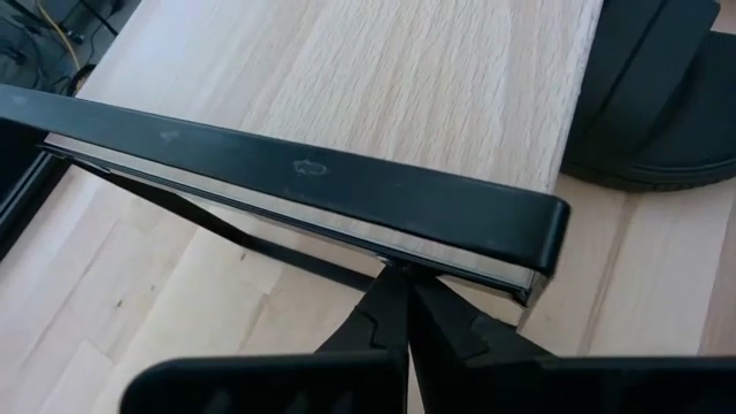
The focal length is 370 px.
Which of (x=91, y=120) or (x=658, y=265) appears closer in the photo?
(x=91, y=120)

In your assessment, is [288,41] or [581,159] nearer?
[288,41]

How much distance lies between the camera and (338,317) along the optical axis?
246 mm

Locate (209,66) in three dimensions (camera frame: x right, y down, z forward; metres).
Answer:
(-0.065, -0.059, 0.149)

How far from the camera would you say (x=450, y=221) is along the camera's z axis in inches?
2.86

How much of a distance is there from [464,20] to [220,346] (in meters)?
0.254

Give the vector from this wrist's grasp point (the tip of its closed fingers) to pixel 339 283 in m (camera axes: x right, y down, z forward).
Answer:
(-0.032, 0.030, 0.146)

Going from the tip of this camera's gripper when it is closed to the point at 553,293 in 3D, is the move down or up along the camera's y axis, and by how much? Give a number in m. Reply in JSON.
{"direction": "down", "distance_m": 0.028}

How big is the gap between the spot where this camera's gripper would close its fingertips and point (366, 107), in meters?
0.055

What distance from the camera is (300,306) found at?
257 millimetres

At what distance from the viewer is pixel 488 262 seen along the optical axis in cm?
7.8

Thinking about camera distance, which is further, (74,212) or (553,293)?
(74,212)

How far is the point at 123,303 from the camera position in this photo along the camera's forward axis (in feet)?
1.001

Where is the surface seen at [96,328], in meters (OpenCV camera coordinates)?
(-0.227, 0.096, 0.303)

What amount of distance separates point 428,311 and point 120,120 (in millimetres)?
101

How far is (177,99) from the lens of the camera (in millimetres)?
148

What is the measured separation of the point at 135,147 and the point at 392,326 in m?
0.085

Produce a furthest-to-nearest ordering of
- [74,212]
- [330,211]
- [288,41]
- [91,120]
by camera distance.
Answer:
1. [74,212]
2. [288,41]
3. [91,120]
4. [330,211]

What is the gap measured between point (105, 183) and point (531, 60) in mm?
408

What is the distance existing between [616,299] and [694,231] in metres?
0.058

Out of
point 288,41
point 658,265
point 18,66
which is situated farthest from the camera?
point 18,66

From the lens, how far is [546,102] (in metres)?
0.105

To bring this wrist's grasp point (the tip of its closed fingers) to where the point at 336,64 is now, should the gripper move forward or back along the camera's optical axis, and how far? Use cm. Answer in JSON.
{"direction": "forward", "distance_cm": 2.1}

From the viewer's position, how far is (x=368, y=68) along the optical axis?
127 millimetres

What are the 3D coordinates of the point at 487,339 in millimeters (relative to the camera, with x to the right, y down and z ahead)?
(20, 22, 63)

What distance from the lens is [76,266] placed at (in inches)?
13.29

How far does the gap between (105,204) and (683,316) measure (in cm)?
45.7
